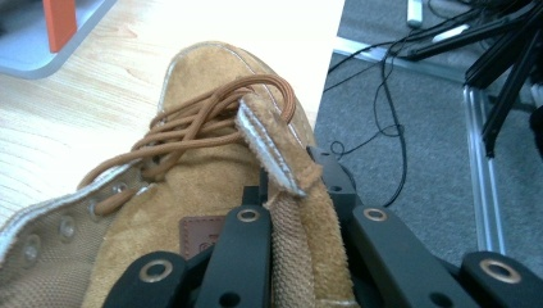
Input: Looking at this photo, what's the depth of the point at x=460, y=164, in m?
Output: The point at x=460, y=164 sits 1.009m from the camera.
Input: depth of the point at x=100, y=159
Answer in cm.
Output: The z-distance from the camera to the point at x=100, y=159 is 24.8cm.
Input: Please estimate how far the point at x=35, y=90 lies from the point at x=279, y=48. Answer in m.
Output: Going straight from the point at x=35, y=90 to the point at x=279, y=48 covers 0.260m.
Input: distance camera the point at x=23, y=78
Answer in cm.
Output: The point at x=23, y=78 has a depth from the camera of 28.2cm.
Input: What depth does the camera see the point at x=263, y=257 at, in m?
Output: In this image, the depth of the point at x=263, y=257 is roughly 0.059m.
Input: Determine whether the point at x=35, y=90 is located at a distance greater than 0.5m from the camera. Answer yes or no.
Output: No
